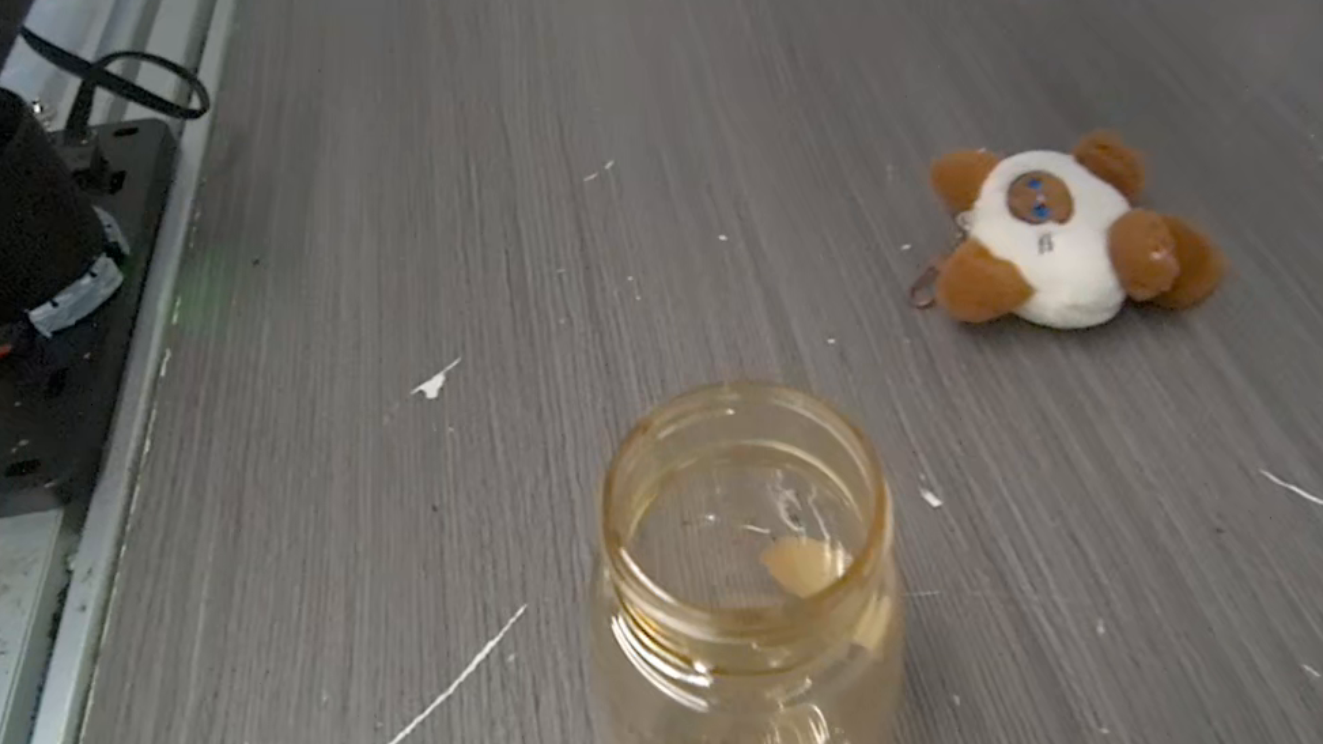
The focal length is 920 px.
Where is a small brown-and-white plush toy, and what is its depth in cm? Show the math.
Pixel: (1061, 253)
Opposite edges: (1062, 154), (1086, 326)
Size in the image = √((1086 - 1062)² + (326 - 154)²) = 174 px
Physical size ≈ 6.1 cm
Depth = focal length × physical size / size in the image = 920 × 6.1 / 174 = 32.3 cm
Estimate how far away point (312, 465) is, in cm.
30.7
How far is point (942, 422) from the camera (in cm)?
30.9
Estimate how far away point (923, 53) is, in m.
0.439
